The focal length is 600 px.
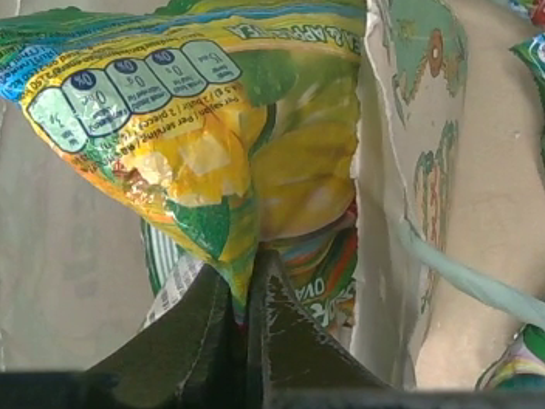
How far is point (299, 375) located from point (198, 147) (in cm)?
4.6

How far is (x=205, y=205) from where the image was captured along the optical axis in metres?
0.107

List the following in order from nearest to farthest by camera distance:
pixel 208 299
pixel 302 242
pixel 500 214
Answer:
pixel 208 299
pixel 302 242
pixel 500 214

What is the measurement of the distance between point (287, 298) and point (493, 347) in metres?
0.282

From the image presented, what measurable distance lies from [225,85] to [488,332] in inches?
11.54

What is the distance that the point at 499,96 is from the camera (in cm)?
33.2

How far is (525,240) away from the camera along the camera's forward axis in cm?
33.7

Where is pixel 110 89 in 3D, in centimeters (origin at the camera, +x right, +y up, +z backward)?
(-2.9, 2.0, -10.6)

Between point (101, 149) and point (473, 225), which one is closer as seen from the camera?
point (101, 149)

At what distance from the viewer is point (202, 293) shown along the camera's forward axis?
4.57 inches

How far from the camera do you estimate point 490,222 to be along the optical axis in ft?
1.132

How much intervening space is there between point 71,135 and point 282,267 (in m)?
0.054

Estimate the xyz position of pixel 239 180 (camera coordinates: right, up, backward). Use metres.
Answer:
(-0.006, 0.004, -0.110)

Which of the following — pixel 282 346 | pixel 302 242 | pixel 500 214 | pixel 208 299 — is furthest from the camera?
pixel 500 214

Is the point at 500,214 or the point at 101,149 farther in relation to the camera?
the point at 500,214

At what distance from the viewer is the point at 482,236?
34.8 cm

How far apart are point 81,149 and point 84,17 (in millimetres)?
36

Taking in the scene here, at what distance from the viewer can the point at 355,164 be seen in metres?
0.149

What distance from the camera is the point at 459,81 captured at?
29.7cm

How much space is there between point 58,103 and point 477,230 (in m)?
0.293

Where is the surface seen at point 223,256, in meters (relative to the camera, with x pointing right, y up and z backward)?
(-0.009, -0.009, -0.111)

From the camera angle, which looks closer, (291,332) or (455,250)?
(291,332)

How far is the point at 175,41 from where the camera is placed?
11.7cm
